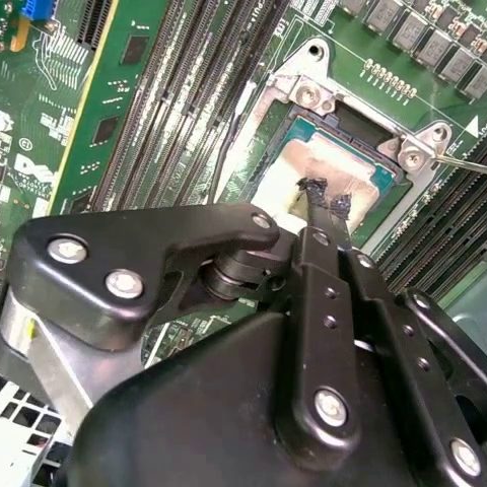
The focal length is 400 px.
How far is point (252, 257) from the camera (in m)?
0.11
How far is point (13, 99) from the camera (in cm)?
15.1
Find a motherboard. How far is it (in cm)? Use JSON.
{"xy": [106, 106], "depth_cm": 13.0}
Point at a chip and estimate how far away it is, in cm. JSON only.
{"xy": [108, 126], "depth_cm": 13.8}
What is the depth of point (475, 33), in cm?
13.4
